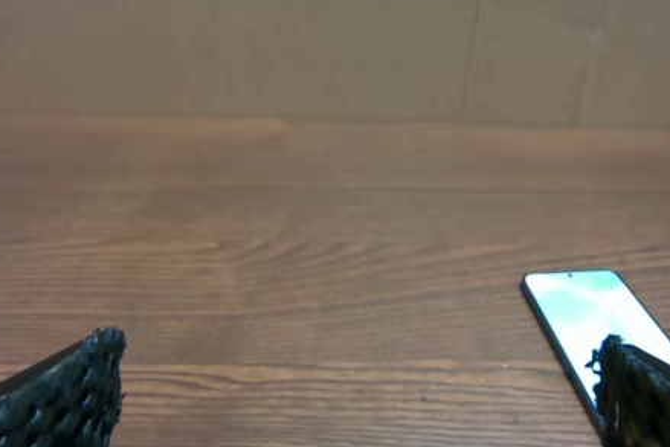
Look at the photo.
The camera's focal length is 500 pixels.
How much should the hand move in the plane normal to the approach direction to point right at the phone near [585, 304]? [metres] 0.150 m right, then 0.149 m down.
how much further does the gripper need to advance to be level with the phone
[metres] Approximately 0.200 m.
